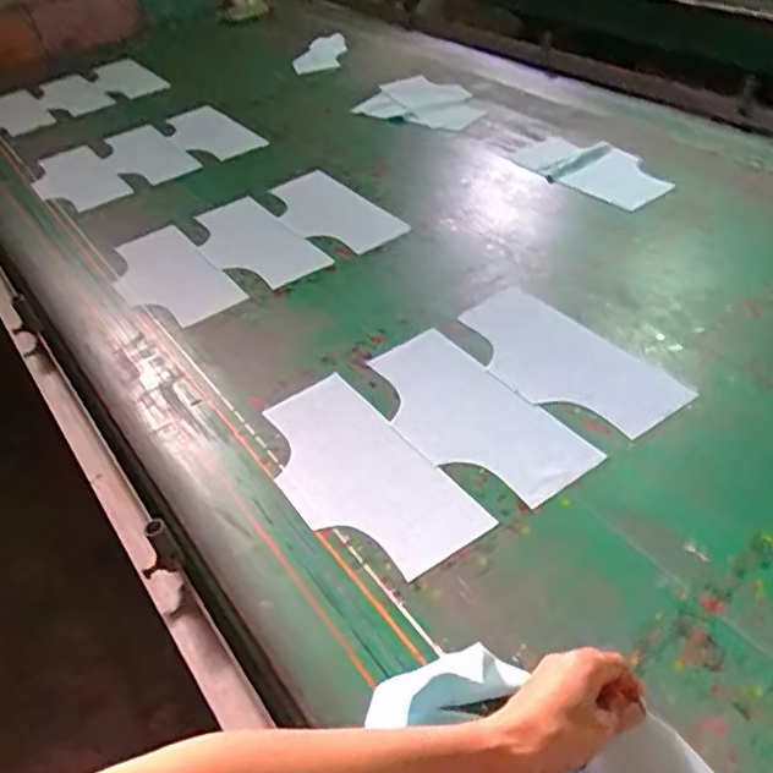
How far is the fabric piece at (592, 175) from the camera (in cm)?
130.3
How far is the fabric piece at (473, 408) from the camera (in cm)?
87.3
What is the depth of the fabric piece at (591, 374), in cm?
93.9
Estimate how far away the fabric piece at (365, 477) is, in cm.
82.4
